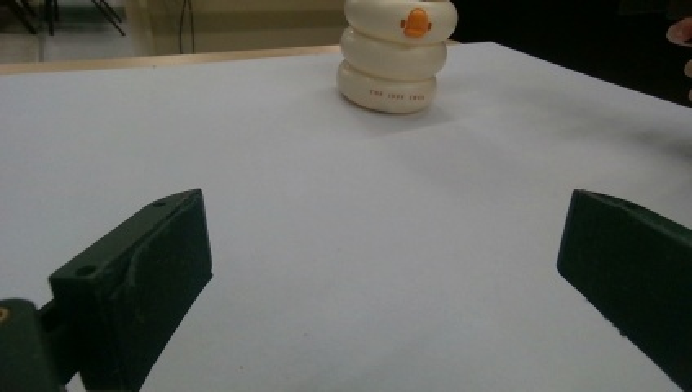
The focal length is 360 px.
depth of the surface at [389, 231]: 21 cm
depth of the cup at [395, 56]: 31 cm
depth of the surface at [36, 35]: 247 cm
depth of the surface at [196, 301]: 16 cm
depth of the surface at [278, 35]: 162 cm
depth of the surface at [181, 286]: 8 cm
